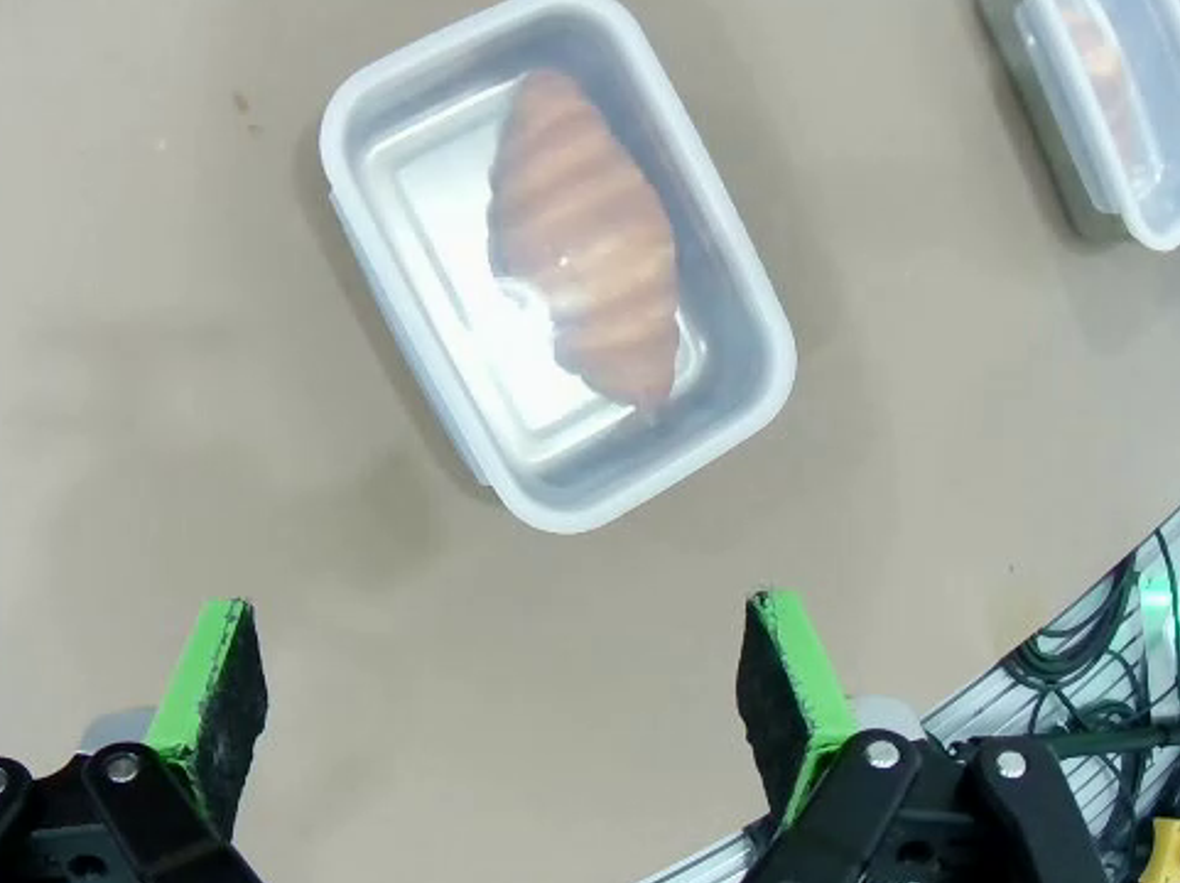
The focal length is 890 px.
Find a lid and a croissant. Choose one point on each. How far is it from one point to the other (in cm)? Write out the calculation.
Lid: pixel (1114, 28), depth ≈ 42.0 cm
Croissant: pixel (580, 224), depth ≈ 34.1 cm
Offset across the image ≈ 38.9 cm
Depth offset = 42.0 - 34.1 = 7.9 cm
Distance = √(offset across the image² + depth offset²) = √(38.9² + 7.9²) = 39.7 cm
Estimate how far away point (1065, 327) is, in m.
0.42
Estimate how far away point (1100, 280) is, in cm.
42.8
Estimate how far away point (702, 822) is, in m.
0.41
